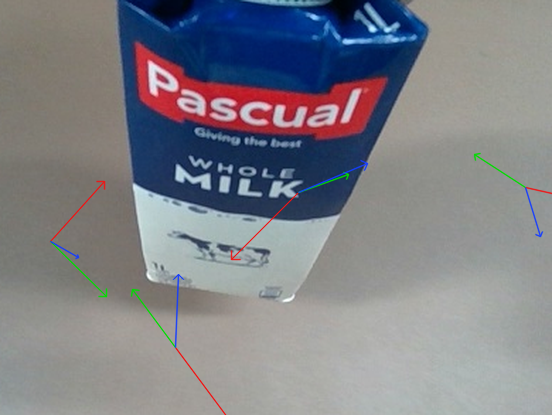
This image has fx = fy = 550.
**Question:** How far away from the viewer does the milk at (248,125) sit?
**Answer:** I'd estimate 13.3 cm.

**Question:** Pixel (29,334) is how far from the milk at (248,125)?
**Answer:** It comes to 27.4 cm.

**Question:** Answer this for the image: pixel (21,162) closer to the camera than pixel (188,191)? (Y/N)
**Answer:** N

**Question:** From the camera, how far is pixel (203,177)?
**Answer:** Roughly 15.2 cm.

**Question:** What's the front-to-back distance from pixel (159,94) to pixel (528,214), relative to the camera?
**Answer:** 27.2 cm behind.

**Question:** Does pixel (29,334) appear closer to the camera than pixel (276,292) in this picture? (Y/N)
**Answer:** N

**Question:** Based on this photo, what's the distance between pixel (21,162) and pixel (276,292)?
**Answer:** I get 23.7 cm.

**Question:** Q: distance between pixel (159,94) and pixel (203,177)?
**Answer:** Roughly 3.3 cm.

